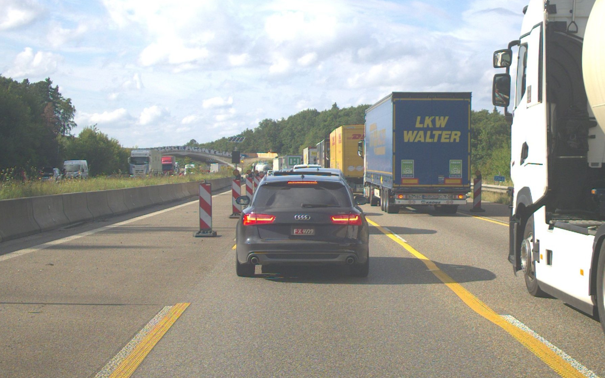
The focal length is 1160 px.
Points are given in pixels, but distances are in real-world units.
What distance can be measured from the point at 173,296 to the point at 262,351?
4.14 m

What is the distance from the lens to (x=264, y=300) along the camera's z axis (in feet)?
44.5

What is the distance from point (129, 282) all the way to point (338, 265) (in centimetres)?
278

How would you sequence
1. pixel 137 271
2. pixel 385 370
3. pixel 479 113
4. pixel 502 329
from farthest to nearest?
1. pixel 479 113
2. pixel 137 271
3. pixel 502 329
4. pixel 385 370

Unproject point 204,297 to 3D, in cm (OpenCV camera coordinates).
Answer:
(-116, 127, 1373)

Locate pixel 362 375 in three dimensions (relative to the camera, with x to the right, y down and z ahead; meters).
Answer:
(0.45, 1.39, 8.74)

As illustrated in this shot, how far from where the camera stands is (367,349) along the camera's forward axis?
9.87 m

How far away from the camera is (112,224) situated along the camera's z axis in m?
30.3

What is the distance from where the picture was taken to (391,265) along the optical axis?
1827 centimetres

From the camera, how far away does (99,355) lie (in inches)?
368

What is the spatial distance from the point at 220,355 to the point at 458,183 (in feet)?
94.3

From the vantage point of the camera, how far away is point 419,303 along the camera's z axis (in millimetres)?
13264

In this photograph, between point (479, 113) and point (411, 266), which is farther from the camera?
point (479, 113)

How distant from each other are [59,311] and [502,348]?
4911 mm

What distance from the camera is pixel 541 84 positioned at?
13589 mm

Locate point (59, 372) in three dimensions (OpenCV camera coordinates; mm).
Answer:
(-1826, 1368, 8716)

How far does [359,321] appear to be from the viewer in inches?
462

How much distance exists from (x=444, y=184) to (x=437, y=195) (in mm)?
563

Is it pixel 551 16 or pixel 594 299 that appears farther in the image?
pixel 551 16

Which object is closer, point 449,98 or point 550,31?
point 550,31

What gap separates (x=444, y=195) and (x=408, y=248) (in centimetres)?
1609

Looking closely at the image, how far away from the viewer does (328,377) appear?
8572 millimetres

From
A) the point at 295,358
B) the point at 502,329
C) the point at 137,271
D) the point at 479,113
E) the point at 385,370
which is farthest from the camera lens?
the point at 479,113
